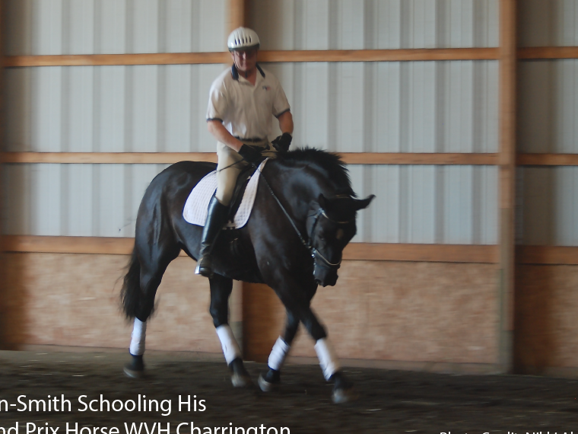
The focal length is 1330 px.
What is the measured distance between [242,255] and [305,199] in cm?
91

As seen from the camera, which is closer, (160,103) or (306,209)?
(306,209)

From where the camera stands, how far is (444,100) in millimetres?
10976

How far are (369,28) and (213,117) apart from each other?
300 cm

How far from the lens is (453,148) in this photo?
35.9ft

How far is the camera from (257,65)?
8.78 meters

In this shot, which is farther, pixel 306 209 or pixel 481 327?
pixel 481 327

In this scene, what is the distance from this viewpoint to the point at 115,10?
11.7 metres

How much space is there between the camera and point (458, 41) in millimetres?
10927

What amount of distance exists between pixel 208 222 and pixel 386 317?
2.91 meters

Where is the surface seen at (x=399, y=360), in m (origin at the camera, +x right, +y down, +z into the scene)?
(0.91, 1.18, 10.95)

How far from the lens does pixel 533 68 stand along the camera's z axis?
1083cm

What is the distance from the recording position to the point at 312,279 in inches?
326

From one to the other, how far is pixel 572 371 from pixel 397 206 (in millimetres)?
1942

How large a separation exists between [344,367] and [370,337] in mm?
360

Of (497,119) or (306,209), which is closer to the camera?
(306,209)

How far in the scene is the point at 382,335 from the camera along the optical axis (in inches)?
433

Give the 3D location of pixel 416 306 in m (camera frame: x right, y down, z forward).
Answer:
(1.04, 0.73, 10.90)

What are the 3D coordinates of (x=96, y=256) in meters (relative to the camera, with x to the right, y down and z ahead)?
(-1.70, 0.35, 11.72)

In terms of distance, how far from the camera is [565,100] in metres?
10.8

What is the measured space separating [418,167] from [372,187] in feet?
1.38
